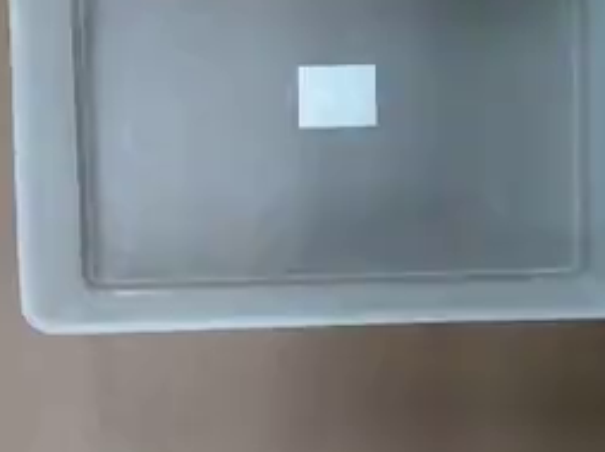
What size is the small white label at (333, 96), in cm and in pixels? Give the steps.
True size ≈ 4.4 cm
Edges: (300, 96), (374, 96)
Apparent size = 374 - 300 = 74 px
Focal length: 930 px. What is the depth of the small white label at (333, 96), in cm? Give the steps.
Distance = focal length × true size / apparent size = 930 × 4.4 / 74 = 55.3 cm
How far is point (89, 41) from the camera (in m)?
0.546
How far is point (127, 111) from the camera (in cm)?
54.9
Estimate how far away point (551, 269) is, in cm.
55.5
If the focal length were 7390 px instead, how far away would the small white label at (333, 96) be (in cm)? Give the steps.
Distance = focal length × true size / apparent size = 7390 × 4.4 / 74 = 439.4 cm
